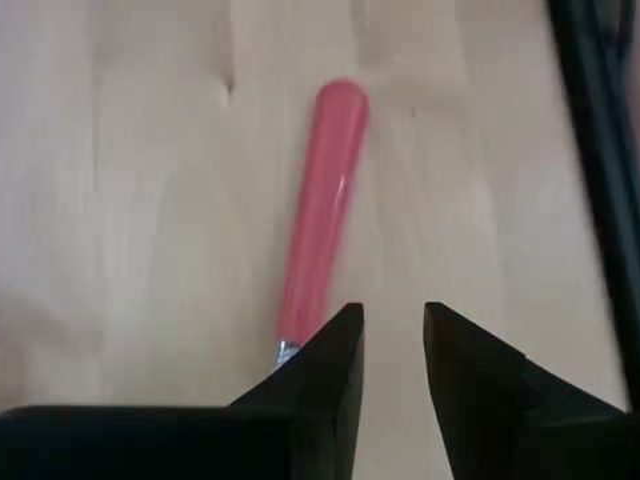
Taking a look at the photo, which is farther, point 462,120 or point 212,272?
point 462,120

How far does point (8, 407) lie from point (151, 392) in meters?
0.040

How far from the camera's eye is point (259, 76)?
0.166 metres

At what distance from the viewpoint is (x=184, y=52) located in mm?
163

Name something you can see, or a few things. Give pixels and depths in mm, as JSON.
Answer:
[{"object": "pink-red handle", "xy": [320, 212], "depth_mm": 155}]

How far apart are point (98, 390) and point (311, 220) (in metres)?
0.087

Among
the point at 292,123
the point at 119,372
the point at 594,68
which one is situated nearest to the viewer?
the point at 119,372

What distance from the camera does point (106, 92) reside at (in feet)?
0.512

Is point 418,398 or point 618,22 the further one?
point 618,22

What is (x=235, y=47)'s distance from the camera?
166 millimetres

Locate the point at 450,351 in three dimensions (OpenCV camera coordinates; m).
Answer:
(0.025, 0.022, 0.082)

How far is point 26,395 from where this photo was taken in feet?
0.449

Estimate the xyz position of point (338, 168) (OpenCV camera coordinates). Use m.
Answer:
(0.007, -0.026, 0.159)

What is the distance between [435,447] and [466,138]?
122 millimetres

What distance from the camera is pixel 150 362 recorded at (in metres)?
0.144

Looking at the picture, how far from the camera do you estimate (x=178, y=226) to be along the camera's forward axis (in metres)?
0.152

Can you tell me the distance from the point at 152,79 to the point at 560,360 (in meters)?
0.190

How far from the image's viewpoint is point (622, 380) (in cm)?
17.0
